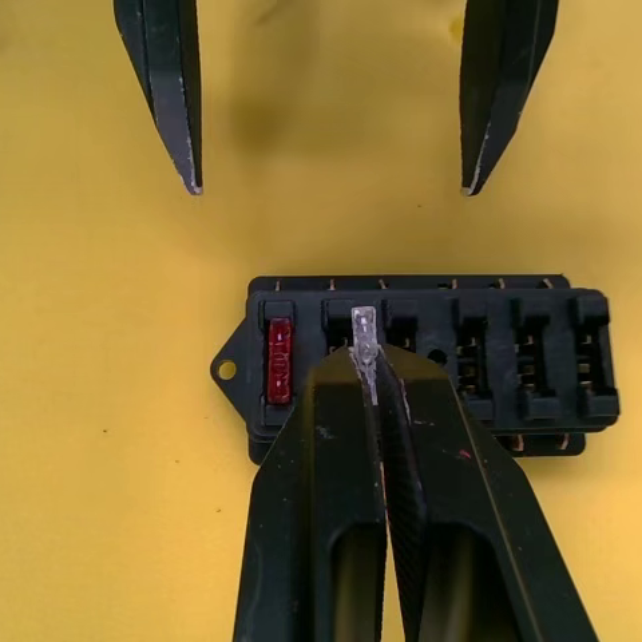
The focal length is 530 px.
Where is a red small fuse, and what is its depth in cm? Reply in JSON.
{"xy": [281, 359], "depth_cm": 12.8}
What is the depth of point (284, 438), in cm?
7.1
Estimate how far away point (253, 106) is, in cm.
16.9
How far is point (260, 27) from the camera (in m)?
0.18
